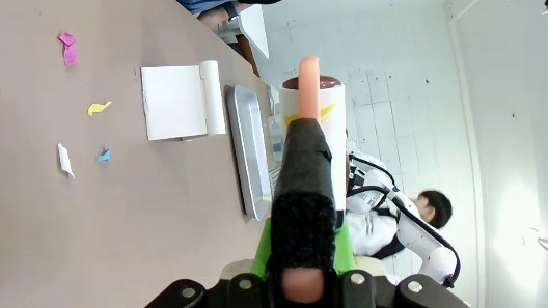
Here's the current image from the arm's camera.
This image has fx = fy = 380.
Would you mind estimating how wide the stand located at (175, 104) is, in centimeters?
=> 11.2
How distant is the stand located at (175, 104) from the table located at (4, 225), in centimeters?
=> 31.3
